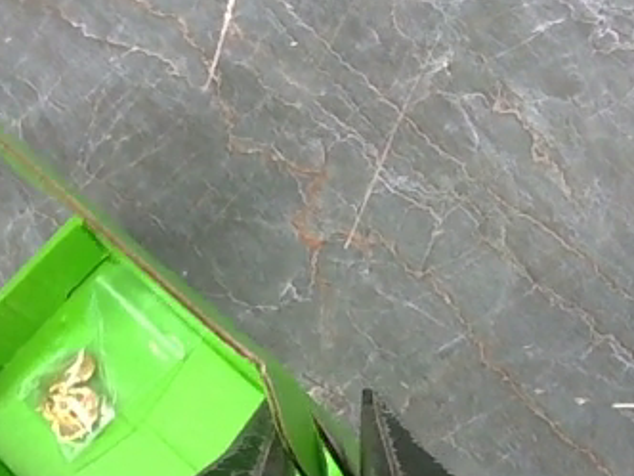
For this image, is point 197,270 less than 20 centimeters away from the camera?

No

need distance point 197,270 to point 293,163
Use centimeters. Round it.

5 centimeters

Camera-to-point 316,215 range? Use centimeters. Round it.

26 centimeters

